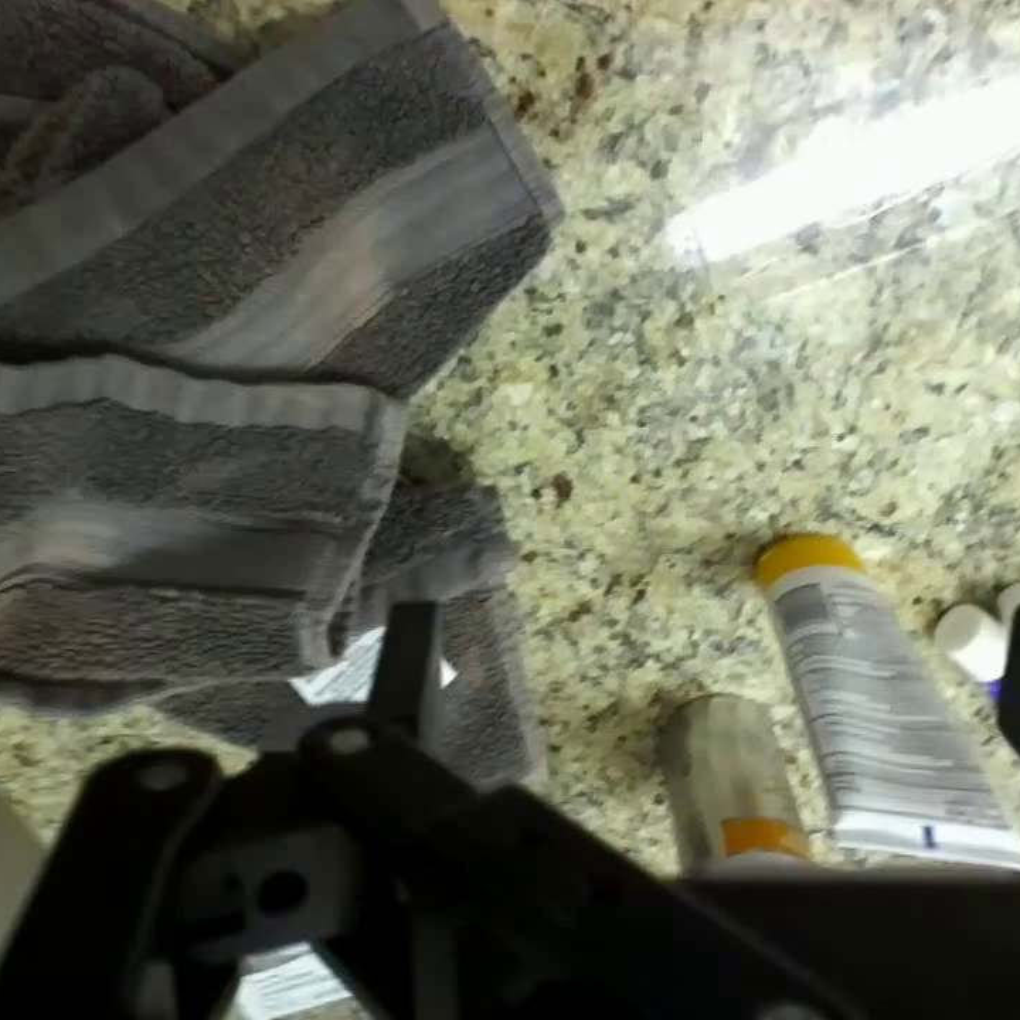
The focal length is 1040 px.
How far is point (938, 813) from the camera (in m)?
0.305
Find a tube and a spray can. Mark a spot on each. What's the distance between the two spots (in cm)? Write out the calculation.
Tube: pixel (876, 697), depth ≈ 34.7 cm
Spray can: pixel (728, 764), depth ≈ 42.8 cm
Difference in the image plane ≈ 5.4 cm
Depth difference = 42.8 - 34.7 = 8.1 cm
Straight-line distance = √(difference in the image plane² + depth difference²) = √(5.4² + 8.1²) = 9.7 cm
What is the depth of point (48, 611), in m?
0.339
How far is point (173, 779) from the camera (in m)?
0.106
